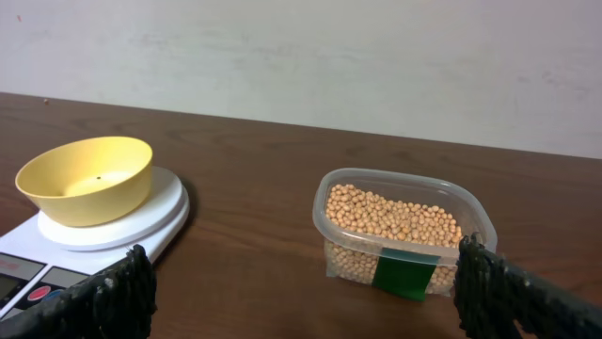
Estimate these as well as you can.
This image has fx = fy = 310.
How far do I need to slide sideways to line up with the bowl at (x=87, y=180)? Give it in meters. Just the number. Positive means left.
0.235
Determine the left-right offset of the scale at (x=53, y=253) from the fingertips. Give it in meters. Just the number. Count left as positive.
0.228
What forward distance along the gripper's axis separates the fingertips from the bowl at (x=87, y=180)? Give it in meters. Just the number.
0.226
Ignoring left-right and up-down, how far ahead of the fingers along the approach axis is the scale? Give it in meters. Just the number.
0.148
